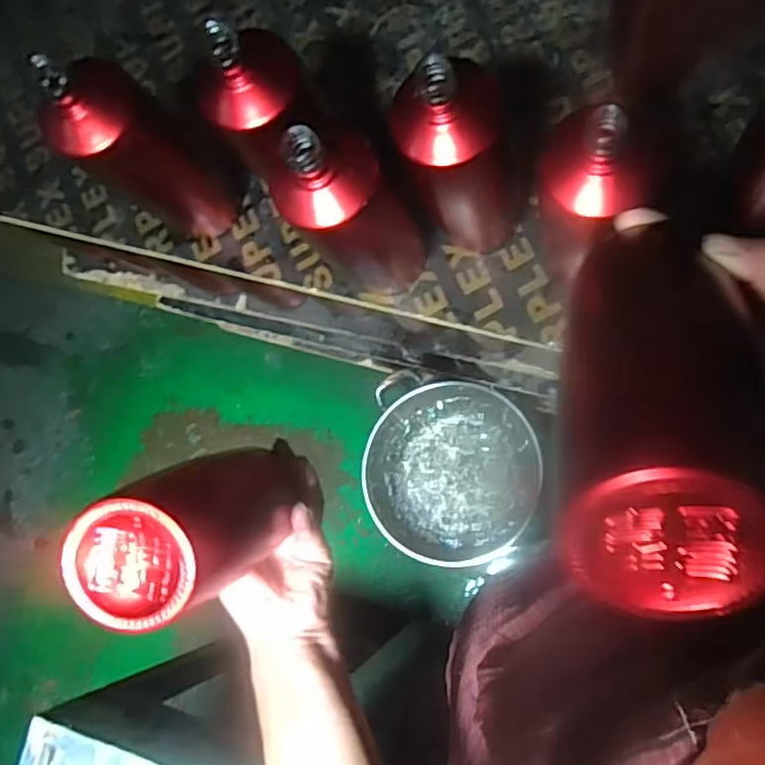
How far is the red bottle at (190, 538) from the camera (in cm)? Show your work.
Edges: (72, 601), (306, 461)
True size ≈ 17.7 cm
Apparent size = √((306 - 72)² + (601 - 461)²) = 273 px
Focal length ≈ 630 px
Distance = focal length · true size / apparent size = 630 · 17.7 / 273 = 40.8 cm
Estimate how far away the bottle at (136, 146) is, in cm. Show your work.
Edges: (28, 61), (241, 204)
True size ≈ 22.3 cm
Apparent size = √((241 - 28)² + (204 - 61)²) = 257 px
Distance = focal length · true size / apparent size = 630 · 22.3 / 257 = 54.7 cm
